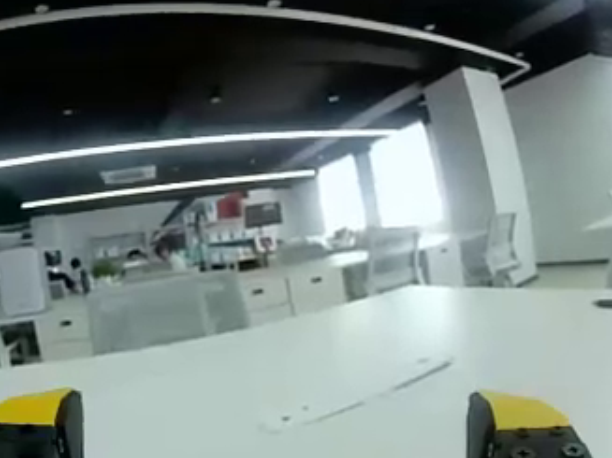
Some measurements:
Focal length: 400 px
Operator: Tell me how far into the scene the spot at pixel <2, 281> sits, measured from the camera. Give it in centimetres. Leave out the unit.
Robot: 178
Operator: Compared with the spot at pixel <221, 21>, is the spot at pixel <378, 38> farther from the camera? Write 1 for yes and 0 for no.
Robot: 1
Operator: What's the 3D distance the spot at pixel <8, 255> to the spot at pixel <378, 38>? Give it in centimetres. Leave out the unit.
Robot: 338
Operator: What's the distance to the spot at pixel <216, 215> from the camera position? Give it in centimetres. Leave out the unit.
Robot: 479
